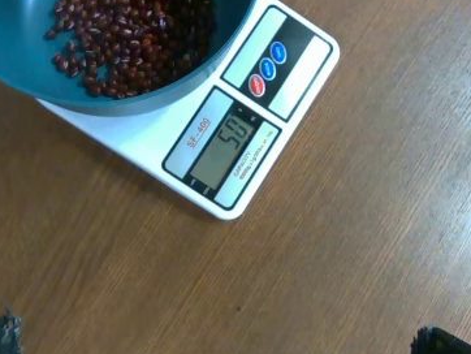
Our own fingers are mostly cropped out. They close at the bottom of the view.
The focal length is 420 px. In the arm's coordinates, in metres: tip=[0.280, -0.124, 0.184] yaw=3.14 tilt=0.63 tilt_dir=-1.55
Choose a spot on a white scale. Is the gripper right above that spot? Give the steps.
White scale: at (241, 145)
Where the gripper would land: (226, 298)
Offset right in the image ~ 0.010 m
Offset up in the image ~ 0.102 m
Image right, in the arm's axes = (cos(yaw), sin(yaw)) = (cos(3.14), sin(3.14)) = (-1.000, 0.002)
Image up, in the arm's axes = (-sin(yaw), cos(yaw)) = (-0.002, -1.000)
Move = offset right * image right + offset up * image up = 0.010 * (-1.000, 0.002) + 0.102 * (-0.002, -1.000) = (-0.010, -0.102) m
New position = tip + move = (0.280, -0.124) + (-0.010, -0.102) = (0.270, -0.226) m
Length of the move = sqrt((-0.010)**2 + (-0.102)**2) = 0.102 m
Lined up (within 0.02 m)? 0.102 >= 0.02, so no
